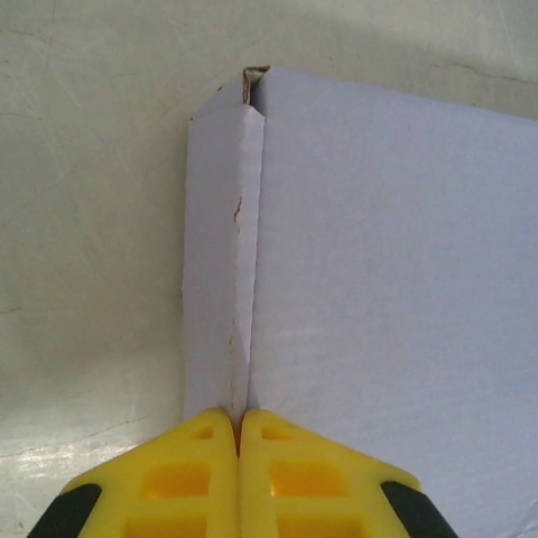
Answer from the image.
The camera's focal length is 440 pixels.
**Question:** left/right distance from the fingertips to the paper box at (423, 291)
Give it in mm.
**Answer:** right: 46

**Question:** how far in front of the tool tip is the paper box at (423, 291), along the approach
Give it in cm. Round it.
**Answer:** 3

